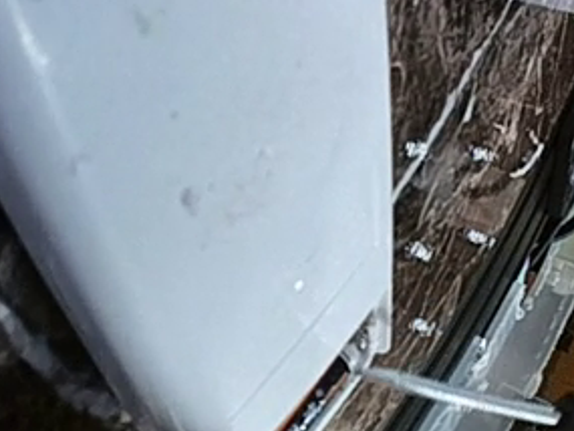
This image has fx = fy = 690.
How distant is the surface at (293,188) from the surface at (490,63)? Answer in meters. A rough figure will do. Just the number.
Answer:
0.14
Is the camera closer to the surface at (458,240) than to the surface at (347,121)? Answer yes or no.
Answer:
No
Quick one: depth of the surface at (490,63)? Answer in meters. A rough figure will do. Just the number.
Answer:
0.20
How far does the camera sit from the surface at (383,87)? Answer in meters. A rough figure will do. Just the number.
Answer:
0.09
So how far away from us is the surface at (293,188) in this picture? Answer in meters. A rough figure will do. Just the number.
Answer:
0.08
